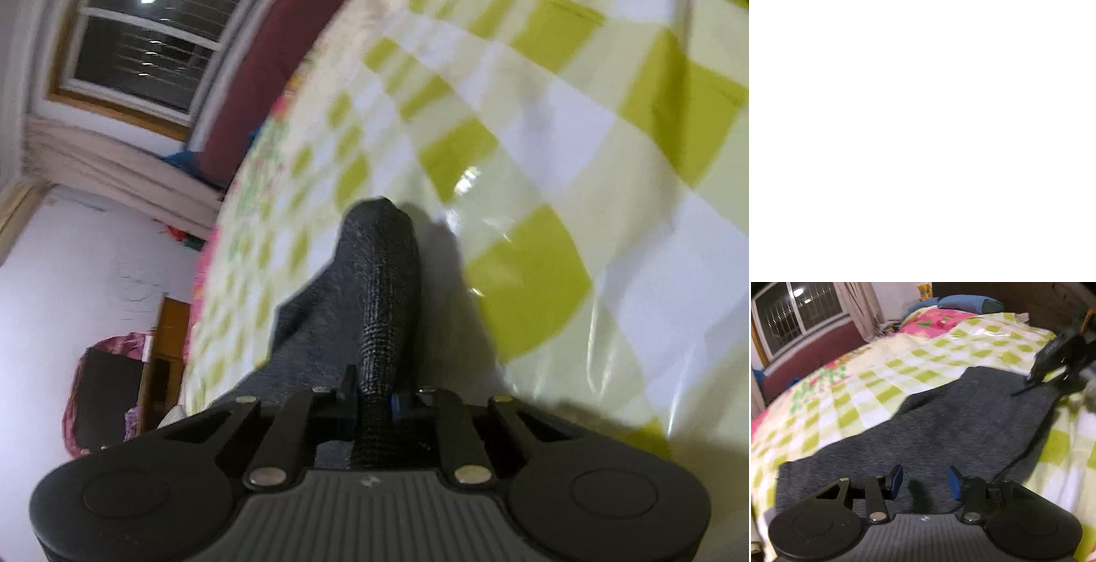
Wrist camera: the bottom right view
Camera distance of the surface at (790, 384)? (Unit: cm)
Roughly 123.5 centimeters from the viewpoint.
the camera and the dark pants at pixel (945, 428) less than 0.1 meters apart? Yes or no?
No
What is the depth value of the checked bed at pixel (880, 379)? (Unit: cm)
Approximately 44.6 centimeters.
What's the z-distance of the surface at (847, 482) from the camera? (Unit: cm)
The surface at (847, 482) sits about 8.9 centimeters away.
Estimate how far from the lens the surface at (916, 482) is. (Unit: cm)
It's 15.5 centimeters away.
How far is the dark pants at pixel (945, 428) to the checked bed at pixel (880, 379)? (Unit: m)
approx 0.337 meters
